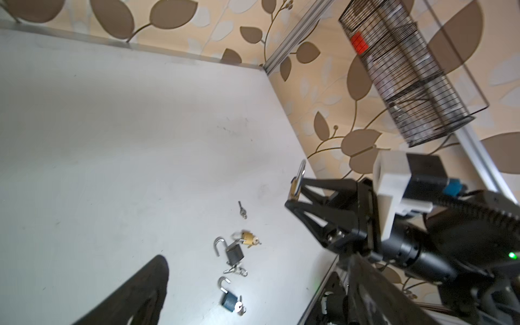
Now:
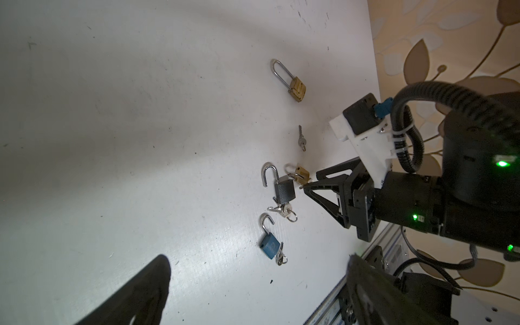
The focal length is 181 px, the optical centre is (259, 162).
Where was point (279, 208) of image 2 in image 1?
[232, 269]
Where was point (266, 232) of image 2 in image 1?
[225, 291]
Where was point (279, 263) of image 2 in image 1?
[241, 314]
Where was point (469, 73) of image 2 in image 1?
[350, 128]
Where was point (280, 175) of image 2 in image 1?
[229, 244]
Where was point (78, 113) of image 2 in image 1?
[84, 253]
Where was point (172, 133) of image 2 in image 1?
[144, 243]
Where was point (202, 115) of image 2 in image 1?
[163, 223]
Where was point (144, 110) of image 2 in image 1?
[125, 235]
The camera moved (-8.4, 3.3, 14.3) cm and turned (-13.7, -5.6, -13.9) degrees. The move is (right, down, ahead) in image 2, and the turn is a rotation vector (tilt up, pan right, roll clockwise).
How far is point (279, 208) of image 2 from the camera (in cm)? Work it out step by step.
Same point in image 1: (232, 269)
Lens distortion: small, but non-square pixels can throw off triangulation
Depth by eye ≈ 27.5 cm
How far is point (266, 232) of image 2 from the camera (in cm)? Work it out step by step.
Same point in image 1: (225, 291)
Lens distortion: small, but non-square pixels can throw off triangulation
Depth by eye ≈ 25.5 cm
